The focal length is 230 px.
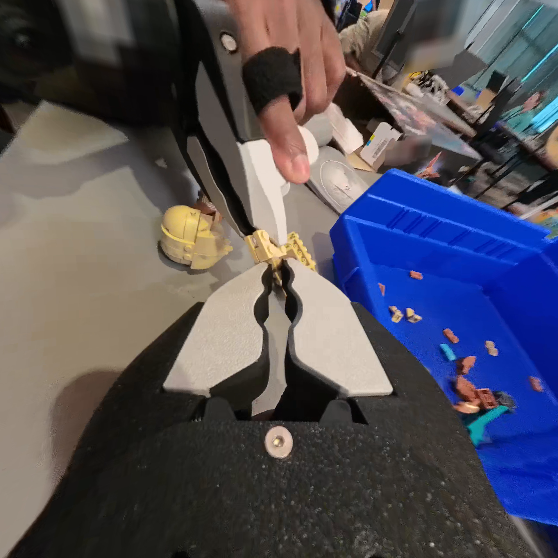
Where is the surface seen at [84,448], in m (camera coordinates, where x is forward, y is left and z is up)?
(0.051, 0.043, -0.037)

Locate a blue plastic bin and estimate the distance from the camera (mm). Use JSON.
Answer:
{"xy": [452, 241], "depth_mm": 268}

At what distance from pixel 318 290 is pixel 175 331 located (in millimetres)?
59

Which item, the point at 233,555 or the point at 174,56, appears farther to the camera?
the point at 174,56

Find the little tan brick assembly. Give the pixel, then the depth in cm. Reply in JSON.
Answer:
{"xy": [264, 247], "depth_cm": 13.2}

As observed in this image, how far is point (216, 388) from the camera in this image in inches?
2.52

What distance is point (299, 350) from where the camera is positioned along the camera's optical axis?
0.07 metres

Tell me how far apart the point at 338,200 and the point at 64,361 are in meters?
0.32

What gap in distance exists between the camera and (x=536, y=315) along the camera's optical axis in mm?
294

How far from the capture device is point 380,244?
258 mm

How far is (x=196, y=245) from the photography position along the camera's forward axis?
0.538ft

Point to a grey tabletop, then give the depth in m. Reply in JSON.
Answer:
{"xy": [75, 271], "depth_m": 0.158}

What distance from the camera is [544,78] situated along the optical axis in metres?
4.13

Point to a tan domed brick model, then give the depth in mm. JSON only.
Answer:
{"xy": [187, 241], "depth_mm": 162}

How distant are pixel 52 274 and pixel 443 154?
61.4cm

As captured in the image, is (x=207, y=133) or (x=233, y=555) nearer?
(x=233, y=555)

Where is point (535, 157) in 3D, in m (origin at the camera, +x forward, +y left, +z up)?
(2.729, -2.990, 1.421)

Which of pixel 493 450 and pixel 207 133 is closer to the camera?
pixel 207 133

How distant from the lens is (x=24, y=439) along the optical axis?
0.362 ft

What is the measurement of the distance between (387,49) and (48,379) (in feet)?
7.30

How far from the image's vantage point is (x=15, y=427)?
11.1 cm
